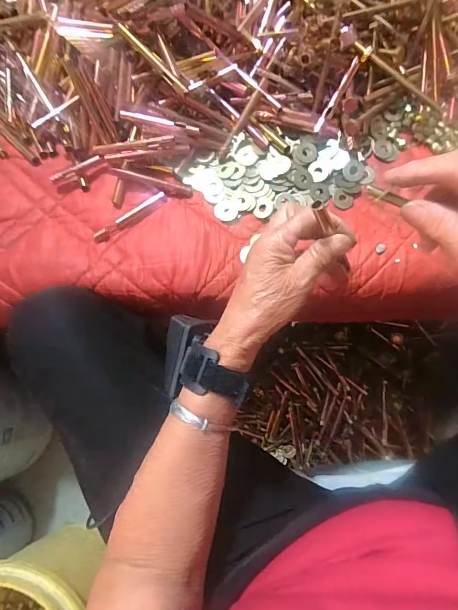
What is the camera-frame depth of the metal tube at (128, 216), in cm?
39.8
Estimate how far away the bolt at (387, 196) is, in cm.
25.8
